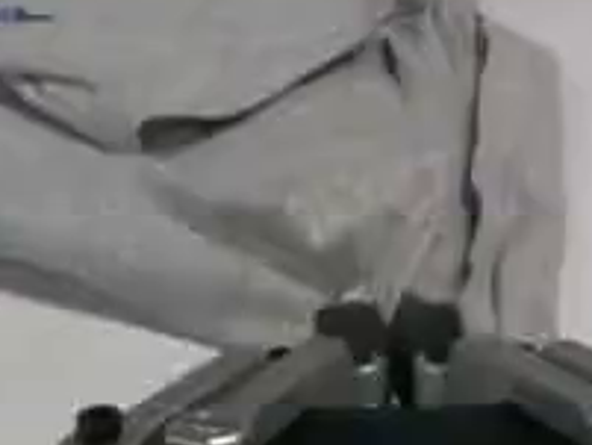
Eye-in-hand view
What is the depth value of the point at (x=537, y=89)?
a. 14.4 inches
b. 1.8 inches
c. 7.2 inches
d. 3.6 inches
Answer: a.
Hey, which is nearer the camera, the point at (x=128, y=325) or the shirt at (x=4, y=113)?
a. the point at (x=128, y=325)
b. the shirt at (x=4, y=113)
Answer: a.
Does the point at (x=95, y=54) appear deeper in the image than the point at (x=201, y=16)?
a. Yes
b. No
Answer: b.
